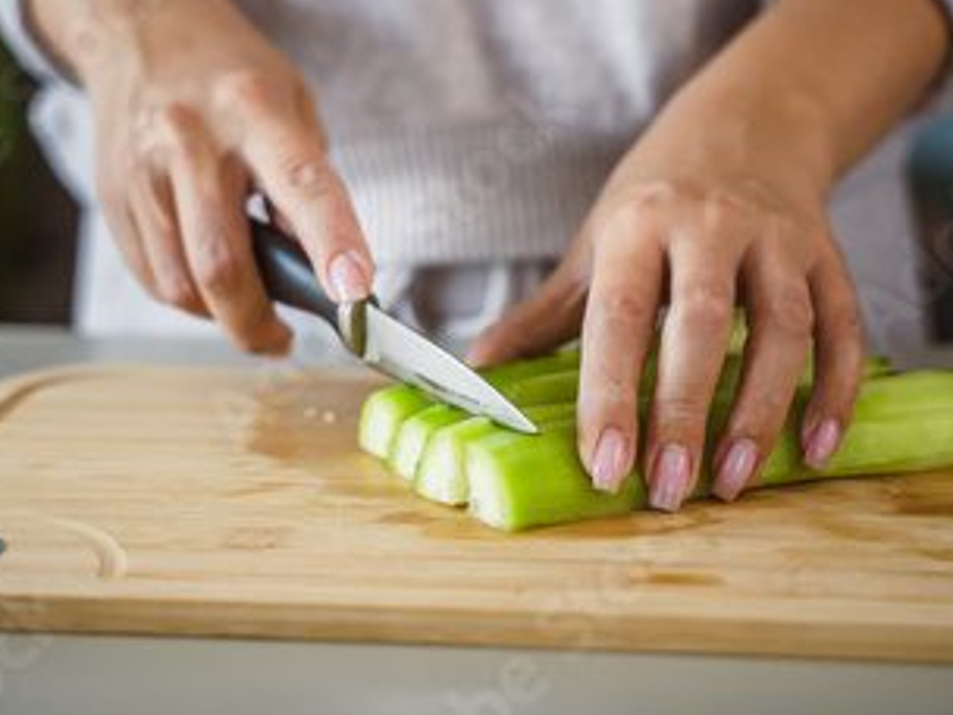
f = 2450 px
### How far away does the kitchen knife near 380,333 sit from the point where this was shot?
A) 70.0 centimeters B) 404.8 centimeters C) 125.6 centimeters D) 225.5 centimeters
A)

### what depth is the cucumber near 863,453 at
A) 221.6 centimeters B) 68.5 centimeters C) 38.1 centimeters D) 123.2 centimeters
B)

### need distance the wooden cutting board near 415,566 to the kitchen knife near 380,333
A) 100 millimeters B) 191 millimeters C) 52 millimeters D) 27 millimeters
A)

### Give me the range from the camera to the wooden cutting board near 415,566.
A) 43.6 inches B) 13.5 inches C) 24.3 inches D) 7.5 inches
C)

